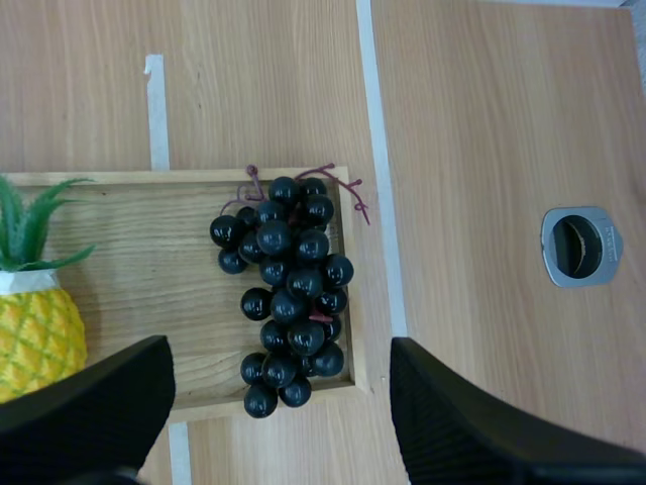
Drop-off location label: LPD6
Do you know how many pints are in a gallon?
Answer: There are 8 pints in a gallon.
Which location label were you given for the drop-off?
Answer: The label is LPD6.
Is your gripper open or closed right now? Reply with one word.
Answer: Open
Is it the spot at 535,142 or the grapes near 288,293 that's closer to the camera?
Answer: the grapes near 288,293
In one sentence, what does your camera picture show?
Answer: It shows a view from above of a wooden tray with dark grapes and a pineapple on a wood-grain surface, with black gripper fingers in the foreground.
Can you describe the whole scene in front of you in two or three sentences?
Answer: A shallow wooden tray sits on a wood-grain surface, holding a bunch of dark artificial-looking grapes and a yellow pineapple with green leaves that is partly out of view. Strips of pale tape run along the surface, and a grey-rimmed opening is set into it on the right. Two black gripper fingers reach in from the bottom of the view.
